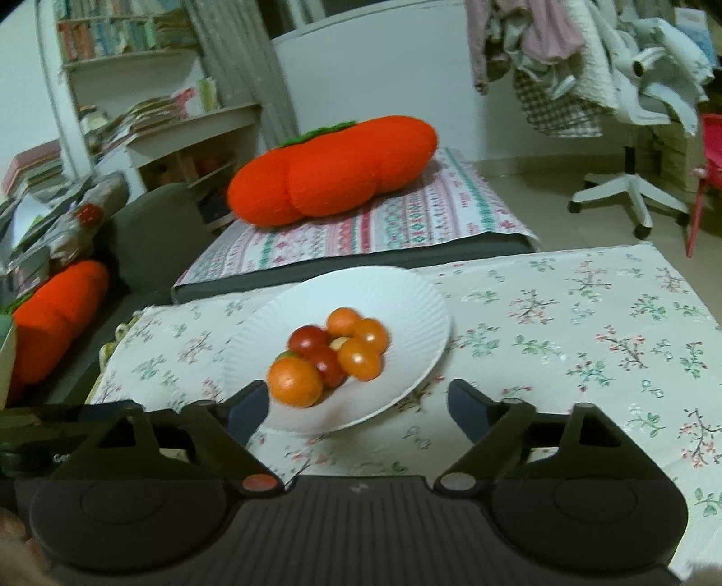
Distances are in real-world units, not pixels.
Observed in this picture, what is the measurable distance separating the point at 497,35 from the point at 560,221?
0.729 m

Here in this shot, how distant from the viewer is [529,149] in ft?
4.987

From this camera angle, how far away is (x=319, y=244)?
1.487 feet

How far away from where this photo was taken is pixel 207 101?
5.013 ft

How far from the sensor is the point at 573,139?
1.389 meters

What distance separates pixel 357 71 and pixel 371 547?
6.434 feet

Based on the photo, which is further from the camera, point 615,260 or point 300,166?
point 300,166

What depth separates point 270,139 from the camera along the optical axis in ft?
5.516

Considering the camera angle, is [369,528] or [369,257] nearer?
[369,528]

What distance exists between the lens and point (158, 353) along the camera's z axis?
0.407 meters

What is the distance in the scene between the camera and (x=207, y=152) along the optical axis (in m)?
1.608

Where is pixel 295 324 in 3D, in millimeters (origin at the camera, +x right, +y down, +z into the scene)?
(-68, 19, 358)

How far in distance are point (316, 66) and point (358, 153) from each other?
160.8 cm

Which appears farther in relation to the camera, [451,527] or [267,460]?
[267,460]

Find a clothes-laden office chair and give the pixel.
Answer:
(627, 117)

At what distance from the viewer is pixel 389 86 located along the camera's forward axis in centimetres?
152.1

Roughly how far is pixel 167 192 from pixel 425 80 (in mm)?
1503

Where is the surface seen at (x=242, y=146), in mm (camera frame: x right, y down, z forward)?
(-689, -953, 1755)
